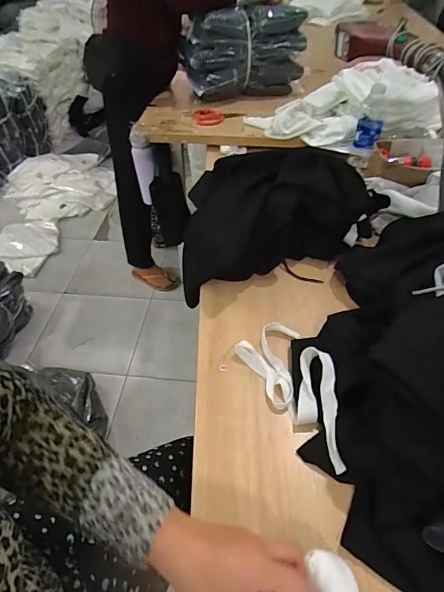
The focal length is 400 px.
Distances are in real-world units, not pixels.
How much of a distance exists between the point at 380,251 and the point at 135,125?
744 millimetres

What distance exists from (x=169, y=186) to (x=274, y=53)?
0.51 meters

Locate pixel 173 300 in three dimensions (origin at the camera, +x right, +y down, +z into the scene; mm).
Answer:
(-202, 17, 1668)

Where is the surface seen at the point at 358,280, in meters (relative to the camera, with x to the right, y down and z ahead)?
(0.240, -0.027, 0.706)

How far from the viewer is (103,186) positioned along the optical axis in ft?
7.22

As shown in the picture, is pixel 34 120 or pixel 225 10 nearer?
pixel 225 10

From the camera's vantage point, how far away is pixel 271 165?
79.1 cm

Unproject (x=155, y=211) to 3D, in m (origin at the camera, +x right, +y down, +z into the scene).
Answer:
(-0.227, -0.287, 1.348)

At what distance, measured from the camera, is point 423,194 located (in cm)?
89.0

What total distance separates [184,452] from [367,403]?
0.29 meters

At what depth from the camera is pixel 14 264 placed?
1.77 metres

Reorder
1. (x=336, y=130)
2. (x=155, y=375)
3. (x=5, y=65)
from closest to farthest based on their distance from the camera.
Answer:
(x=336, y=130)
(x=155, y=375)
(x=5, y=65)

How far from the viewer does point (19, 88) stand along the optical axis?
2.15 meters

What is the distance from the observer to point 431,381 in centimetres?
41.9

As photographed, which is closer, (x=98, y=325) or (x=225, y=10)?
(x=225, y=10)

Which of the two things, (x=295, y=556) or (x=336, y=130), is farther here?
(x=336, y=130)

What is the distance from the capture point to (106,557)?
47.6 centimetres

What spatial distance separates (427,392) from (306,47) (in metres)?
1.25

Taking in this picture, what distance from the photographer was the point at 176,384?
1.42 meters

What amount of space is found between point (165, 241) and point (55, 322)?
0.60m

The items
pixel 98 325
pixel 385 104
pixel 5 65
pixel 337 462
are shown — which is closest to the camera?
pixel 337 462

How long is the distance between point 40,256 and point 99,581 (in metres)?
1.60

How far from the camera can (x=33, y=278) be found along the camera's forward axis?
174.4cm
